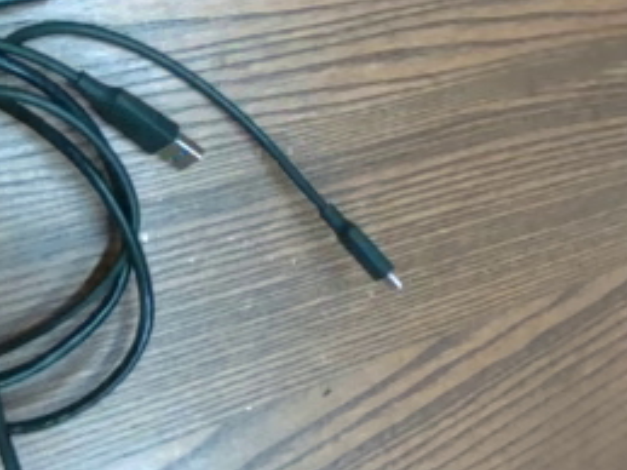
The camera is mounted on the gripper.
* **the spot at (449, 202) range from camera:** 34 cm
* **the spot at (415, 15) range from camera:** 32 cm
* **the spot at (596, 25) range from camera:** 36 cm
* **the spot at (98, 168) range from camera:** 28 cm
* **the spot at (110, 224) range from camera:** 28 cm
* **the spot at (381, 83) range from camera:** 32 cm
